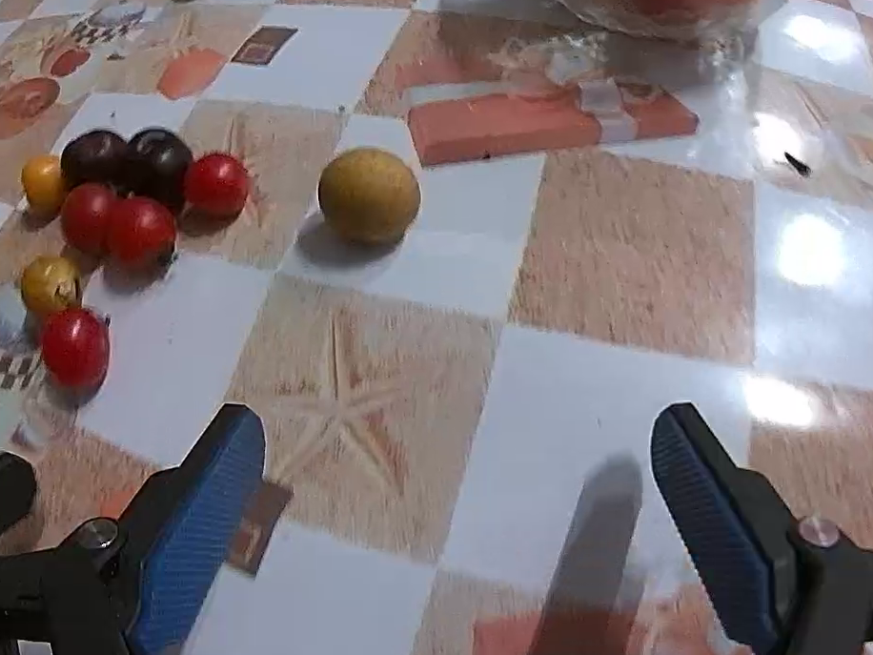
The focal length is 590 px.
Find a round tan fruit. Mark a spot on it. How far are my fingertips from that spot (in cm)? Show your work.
Where the fingertips would meet: pixel (460, 421), depth ≈ 12.9 cm
Round tan fruit: pixel (366, 191), depth ≈ 14.9 cm
Ahead = object depth − fingertip depth = 14.9 − 12.9 = 2.0 cm
Right of the fingertips ≈ -2.4 cm
Down from the fingertips ≈ -5.4 cm
Distance = √(ahead² + right² + down²) = √(2.0² + (-2.4)² + (-5.4)²) = 6.2 cm
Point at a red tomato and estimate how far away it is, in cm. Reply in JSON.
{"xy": [218, 182], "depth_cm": 16.3}
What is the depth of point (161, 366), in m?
0.15
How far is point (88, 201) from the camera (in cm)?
15.7
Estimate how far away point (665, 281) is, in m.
0.15
